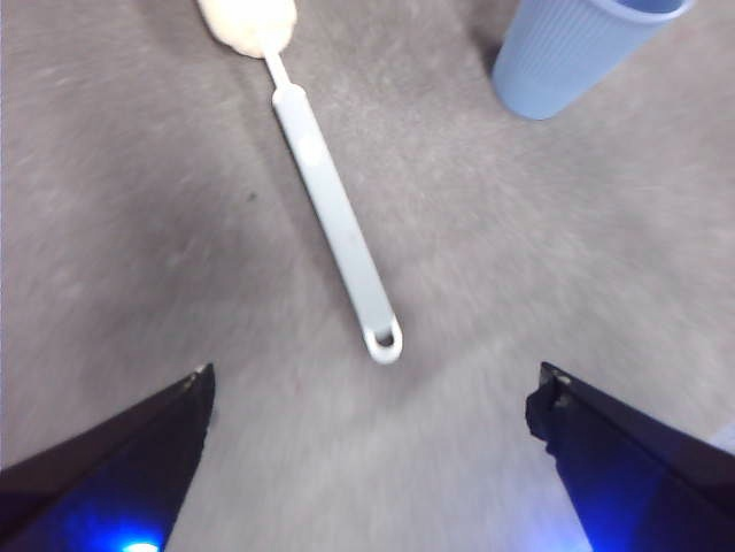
Discarding the one that sits lower in the picture, which of the cup at column 574, row 52 or the brush at column 327, row 207 is kept?
the cup

Zoomed in at the bottom of this image and scrolling up, which of the cup at column 574, row 52 or the brush at column 327, row 207 comes into view first?
the brush

In an unmirrored copy of the camera image, which side of the brush at column 327, row 207 would the cup at column 574, row 52 appear on: right or left?
right

Suppose the brush at column 327, row 207 is pushed on its right side, camera view. Does it slide toward the cup at column 574, row 52?
no

